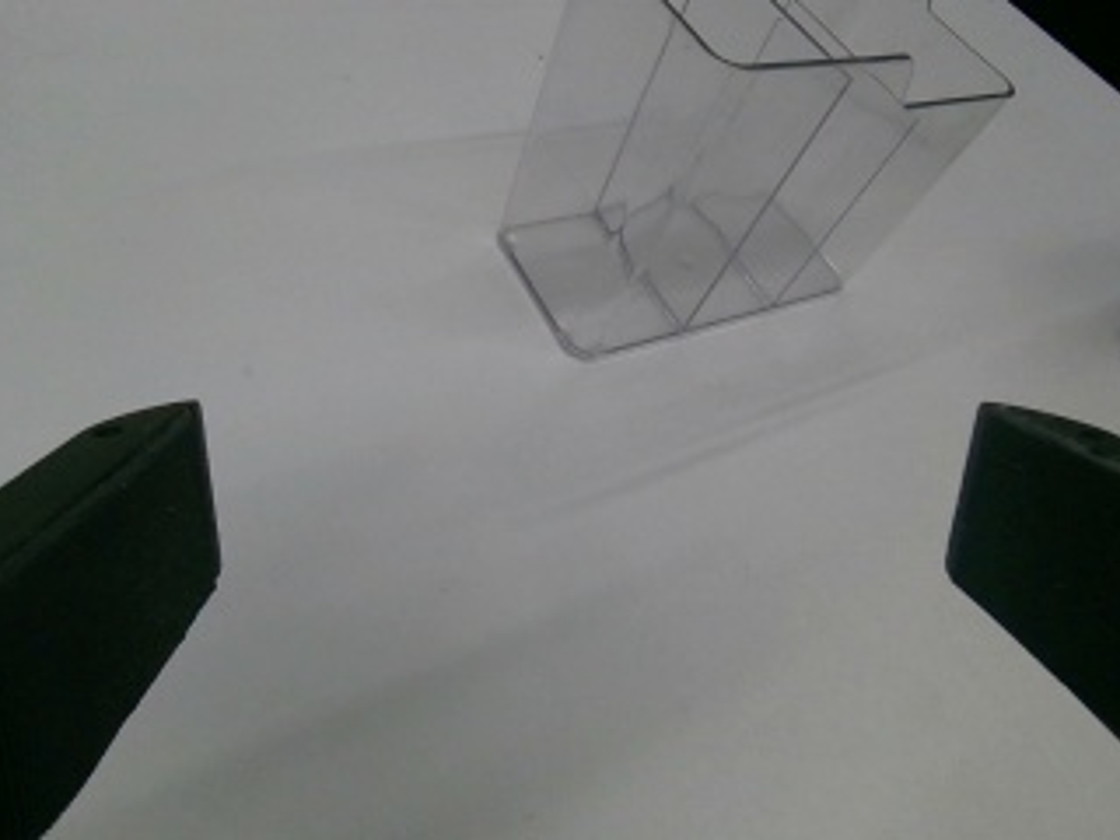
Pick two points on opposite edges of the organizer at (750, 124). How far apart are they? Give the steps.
Physical span: about 13.3 cm
Opposite edges: (516, 178), (936, 178)
Span in the image = 936 - 516 = 420 px
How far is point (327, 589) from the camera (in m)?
0.174
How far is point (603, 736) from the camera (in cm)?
17.3
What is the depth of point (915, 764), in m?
0.189
